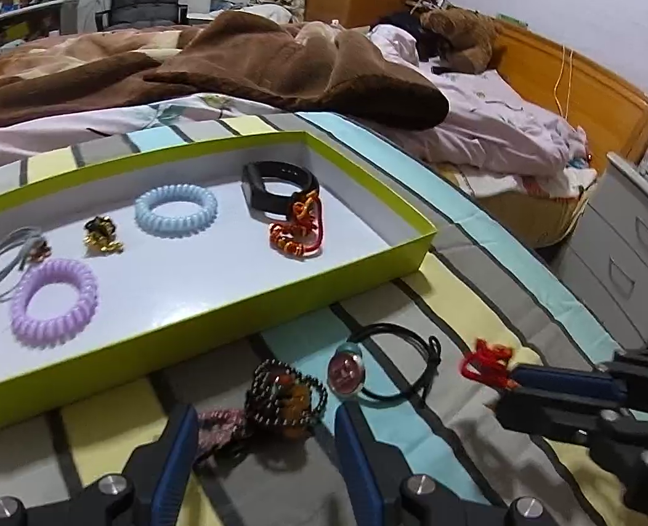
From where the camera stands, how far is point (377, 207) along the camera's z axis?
271 mm

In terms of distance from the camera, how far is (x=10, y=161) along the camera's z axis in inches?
14.62

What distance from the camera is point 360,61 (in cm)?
57.1

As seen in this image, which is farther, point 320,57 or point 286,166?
point 320,57

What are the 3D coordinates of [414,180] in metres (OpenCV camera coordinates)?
(0.089, -0.081, 0.357)

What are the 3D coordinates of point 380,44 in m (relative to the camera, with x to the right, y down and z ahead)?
(0.186, -0.642, 0.972)

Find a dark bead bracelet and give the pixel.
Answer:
(285, 393)

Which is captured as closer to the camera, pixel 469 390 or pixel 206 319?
pixel 206 319

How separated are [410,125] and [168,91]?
0.416 metres

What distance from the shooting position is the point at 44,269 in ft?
0.553

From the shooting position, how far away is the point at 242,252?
0.732 ft

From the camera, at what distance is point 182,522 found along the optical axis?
106mm

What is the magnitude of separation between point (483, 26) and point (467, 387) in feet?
5.342

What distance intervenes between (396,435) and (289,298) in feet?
0.264

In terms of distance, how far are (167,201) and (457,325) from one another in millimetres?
208

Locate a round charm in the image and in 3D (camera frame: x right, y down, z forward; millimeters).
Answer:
[347, 371], at (11, 49, 169)

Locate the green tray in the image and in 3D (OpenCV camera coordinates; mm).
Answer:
[171, 341], at (-62, 31, 143)

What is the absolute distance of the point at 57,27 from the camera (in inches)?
59.81

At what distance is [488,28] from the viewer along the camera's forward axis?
4.149 feet

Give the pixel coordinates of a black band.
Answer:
(279, 181)
